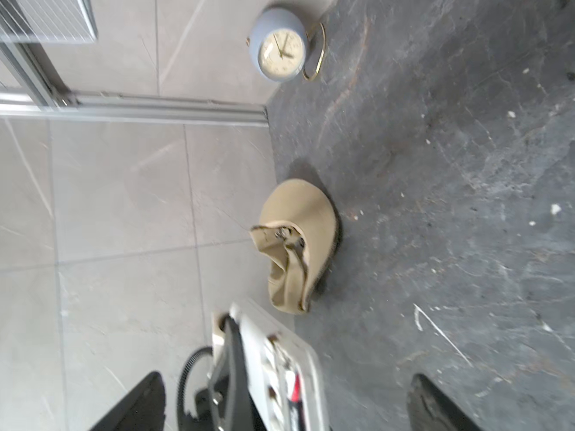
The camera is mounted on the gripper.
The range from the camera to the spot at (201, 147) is 26.7 in.
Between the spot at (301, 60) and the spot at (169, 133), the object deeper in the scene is the spot at (169, 133).
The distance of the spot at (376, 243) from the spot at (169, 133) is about 20.4 in.
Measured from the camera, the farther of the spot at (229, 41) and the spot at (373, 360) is the spot at (229, 41).
